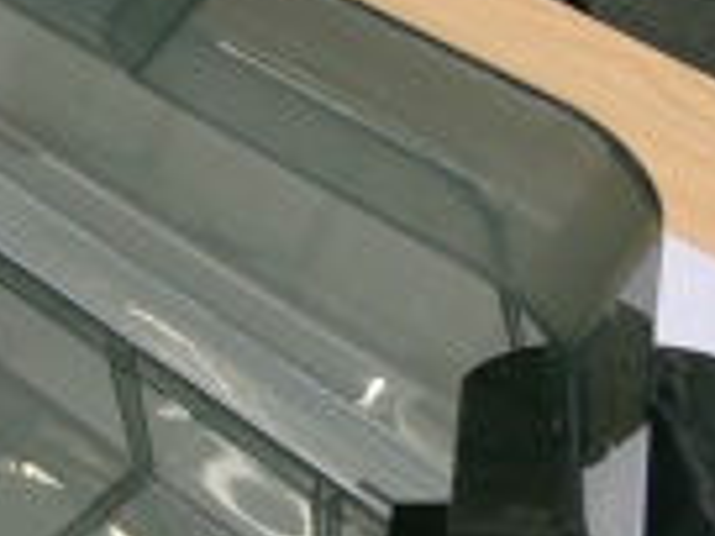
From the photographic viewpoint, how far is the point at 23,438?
0.809ft

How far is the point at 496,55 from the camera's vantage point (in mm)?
386

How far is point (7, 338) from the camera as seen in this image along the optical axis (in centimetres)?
25.1

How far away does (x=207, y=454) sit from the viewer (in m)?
0.238

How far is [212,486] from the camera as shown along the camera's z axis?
0.238 meters

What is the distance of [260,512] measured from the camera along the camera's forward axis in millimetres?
234

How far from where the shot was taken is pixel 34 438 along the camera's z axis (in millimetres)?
247

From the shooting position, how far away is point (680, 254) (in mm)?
290
